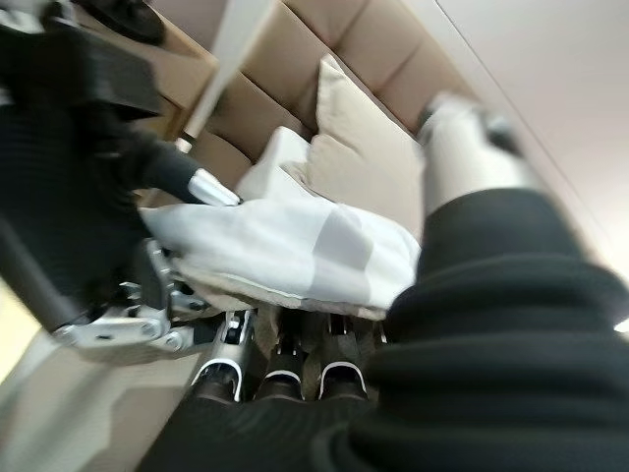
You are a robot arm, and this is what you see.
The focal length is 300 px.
Taking depth into account, the spot at (79, 16) and the spot at (414, 157) are 90.7 cm apart.
The camera sees the spot at (114, 33) at a depth of 67.7 cm.
Between the spot at (398, 213) and the spot at (79, 16), the lens is nearest to the spot at (79, 16).
